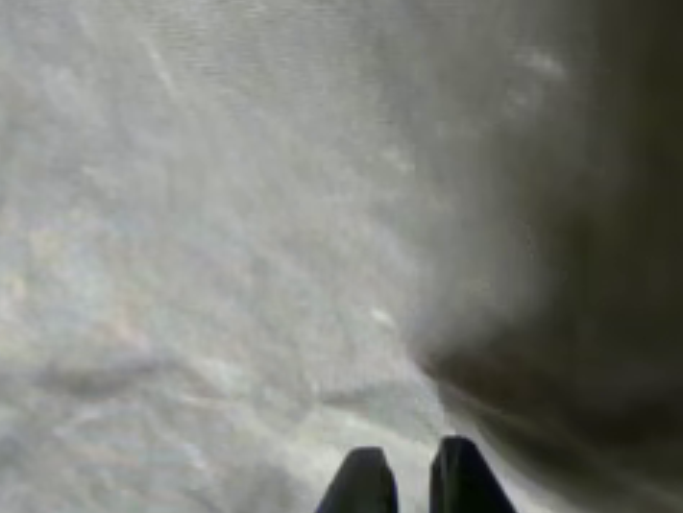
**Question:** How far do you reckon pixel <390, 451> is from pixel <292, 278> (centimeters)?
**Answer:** 3.1 cm

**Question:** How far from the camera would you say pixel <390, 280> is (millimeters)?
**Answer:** 132 mm

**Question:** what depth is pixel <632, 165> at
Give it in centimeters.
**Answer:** 11.3 cm

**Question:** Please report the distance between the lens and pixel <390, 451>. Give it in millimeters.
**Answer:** 145 mm

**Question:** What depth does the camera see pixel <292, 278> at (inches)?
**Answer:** 5.5 in

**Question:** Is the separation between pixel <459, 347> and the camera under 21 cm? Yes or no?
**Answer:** yes

